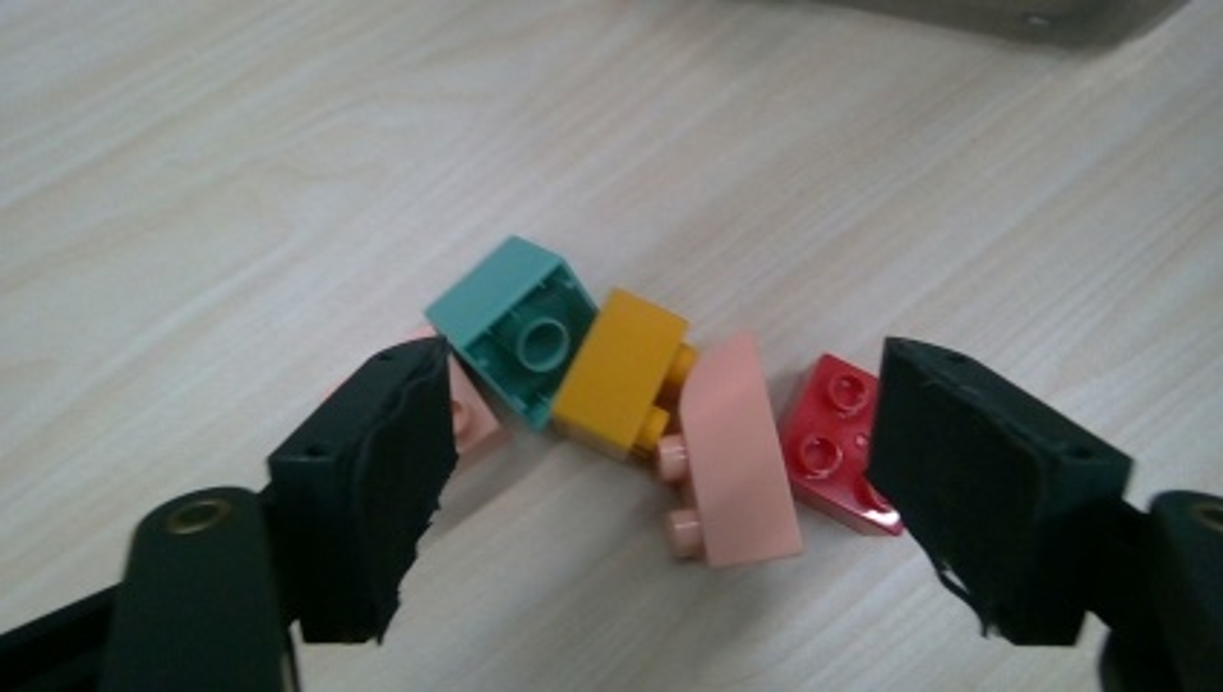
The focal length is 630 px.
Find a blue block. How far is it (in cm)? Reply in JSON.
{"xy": [511, 315], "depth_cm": 14.6}
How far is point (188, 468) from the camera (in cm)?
16.3
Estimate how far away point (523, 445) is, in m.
0.162
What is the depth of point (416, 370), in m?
0.089
